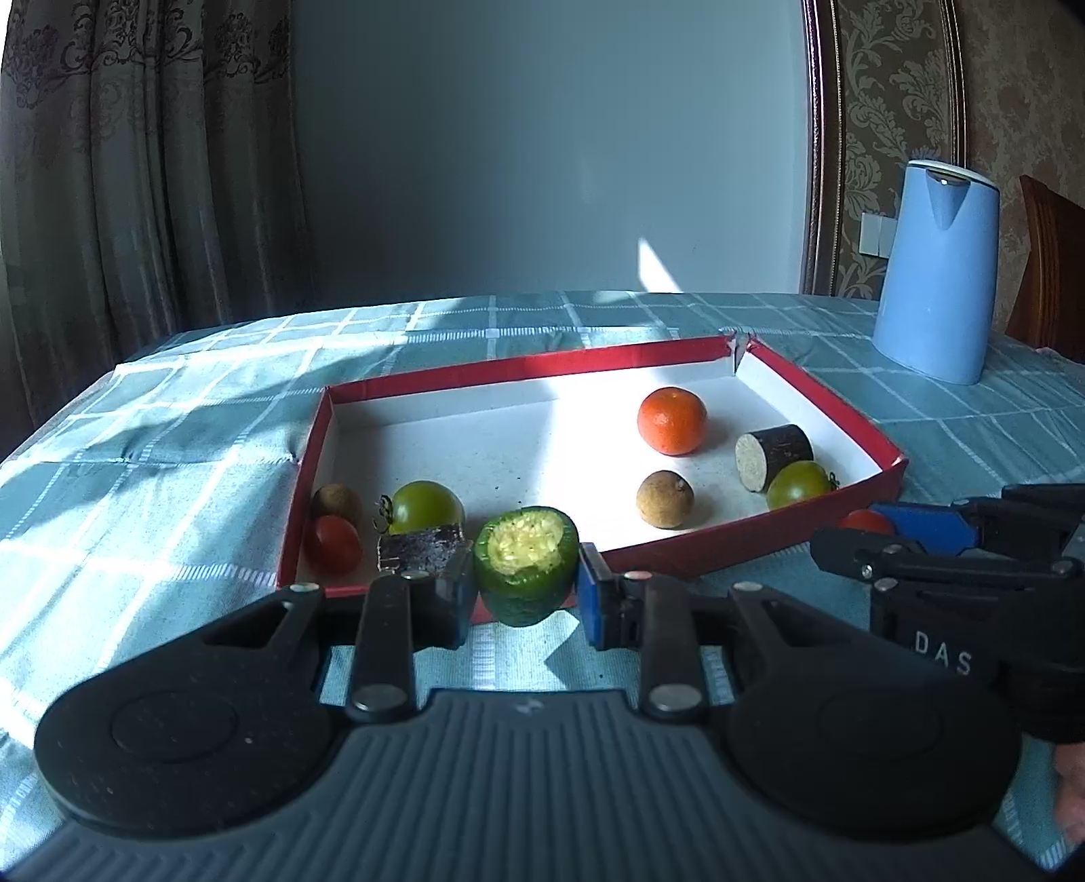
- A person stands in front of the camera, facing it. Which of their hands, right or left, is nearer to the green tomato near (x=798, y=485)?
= left
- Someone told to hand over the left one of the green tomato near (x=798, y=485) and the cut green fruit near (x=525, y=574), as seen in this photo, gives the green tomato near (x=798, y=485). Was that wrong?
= yes
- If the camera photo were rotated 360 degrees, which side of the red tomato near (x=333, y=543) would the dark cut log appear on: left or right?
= right
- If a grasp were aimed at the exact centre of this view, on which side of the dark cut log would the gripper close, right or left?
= left
